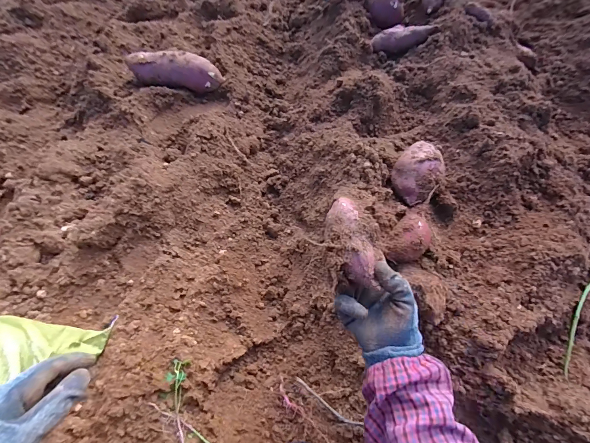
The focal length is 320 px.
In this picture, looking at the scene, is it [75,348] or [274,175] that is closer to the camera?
[75,348]

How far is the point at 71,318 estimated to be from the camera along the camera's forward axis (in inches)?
28.42

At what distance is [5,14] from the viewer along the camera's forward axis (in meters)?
1.340

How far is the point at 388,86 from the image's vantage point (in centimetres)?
93.8

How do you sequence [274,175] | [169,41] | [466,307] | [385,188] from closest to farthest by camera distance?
[466,307]
[385,188]
[274,175]
[169,41]

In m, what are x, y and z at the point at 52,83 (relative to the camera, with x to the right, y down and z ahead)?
(-0.956, -0.542, 1.244)

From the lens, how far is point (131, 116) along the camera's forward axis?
37.43 inches

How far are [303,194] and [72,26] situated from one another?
1348 mm

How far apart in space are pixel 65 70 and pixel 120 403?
4.345 feet

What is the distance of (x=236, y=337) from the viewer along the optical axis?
701 millimetres

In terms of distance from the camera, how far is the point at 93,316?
729 mm

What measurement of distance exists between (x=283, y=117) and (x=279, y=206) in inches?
11.87

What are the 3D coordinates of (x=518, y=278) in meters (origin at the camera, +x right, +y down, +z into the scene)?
(0.411, 0.105, 0.580)

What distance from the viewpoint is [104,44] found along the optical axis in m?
1.067

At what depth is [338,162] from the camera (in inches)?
31.48

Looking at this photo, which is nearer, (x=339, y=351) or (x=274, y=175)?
(x=339, y=351)

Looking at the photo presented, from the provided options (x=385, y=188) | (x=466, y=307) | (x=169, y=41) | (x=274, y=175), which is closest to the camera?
(x=466, y=307)

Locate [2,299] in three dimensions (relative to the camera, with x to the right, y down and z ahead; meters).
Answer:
(-0.630, 0.167, 0.680)

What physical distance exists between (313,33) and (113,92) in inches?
29.18

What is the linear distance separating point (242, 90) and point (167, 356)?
2.715 feet

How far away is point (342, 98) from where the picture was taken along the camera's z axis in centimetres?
93.6

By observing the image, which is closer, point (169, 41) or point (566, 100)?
point (566, 100)

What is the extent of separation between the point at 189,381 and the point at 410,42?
1.155m
